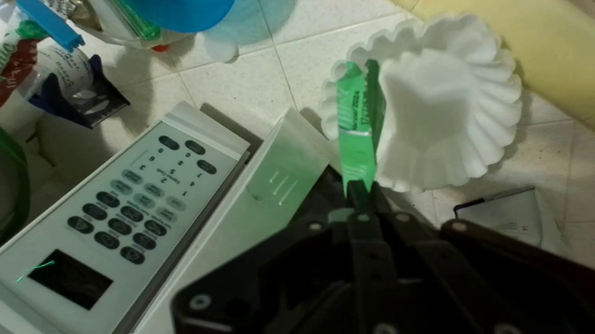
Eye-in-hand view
the pale counter seen at column 236, row 81 depth value (cm): 32.4
the spot at column 343, row 56 depth value (cm): 28.1
the fluted white bowl seen at column 427, row 106 depth value (cm): 28.6
the green bag seen at column 357, row 146 depth value (cm): 15.7
the microwave seen at column 116, row 223 depth value (cm): 22.8
the spot at column 523, row 22 depth value (cm): 23.0
